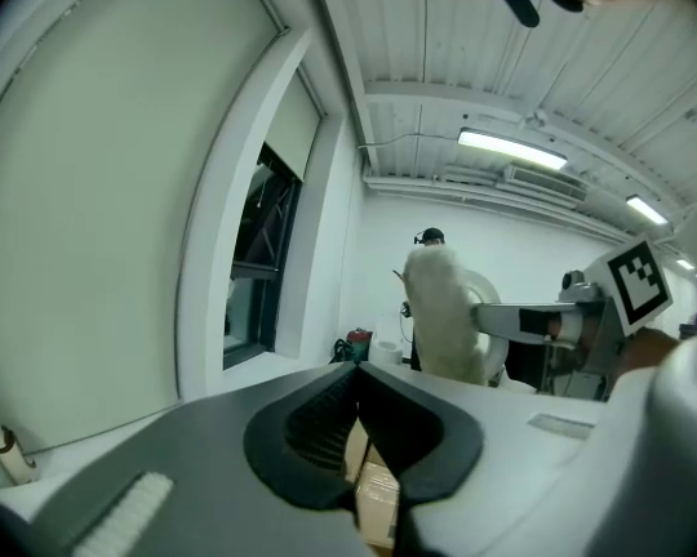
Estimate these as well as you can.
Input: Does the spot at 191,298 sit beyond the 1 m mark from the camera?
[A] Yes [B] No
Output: B
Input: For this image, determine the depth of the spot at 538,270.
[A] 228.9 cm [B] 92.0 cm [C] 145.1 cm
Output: A
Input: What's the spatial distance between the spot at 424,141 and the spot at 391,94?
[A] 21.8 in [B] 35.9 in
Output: B
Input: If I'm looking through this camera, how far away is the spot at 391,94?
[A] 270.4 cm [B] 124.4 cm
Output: B
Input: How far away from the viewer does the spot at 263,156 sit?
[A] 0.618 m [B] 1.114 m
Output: B
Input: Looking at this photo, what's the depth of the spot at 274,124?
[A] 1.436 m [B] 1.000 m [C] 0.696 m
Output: B
